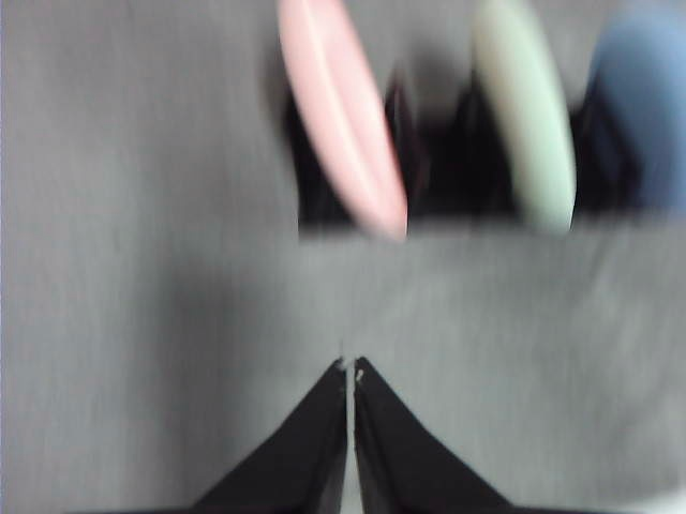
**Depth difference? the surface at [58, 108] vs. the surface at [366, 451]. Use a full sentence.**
Subtracting the depth of the surface at [366, 451] from that of the surface at [58, 108] gives 28 centimeters.

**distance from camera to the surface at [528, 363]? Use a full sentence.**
The surface at [528, 363] lies at roughly 40 centimeters from the camera.

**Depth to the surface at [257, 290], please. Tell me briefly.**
The surface at [257, 290] sits 36 centimeters from the camera.

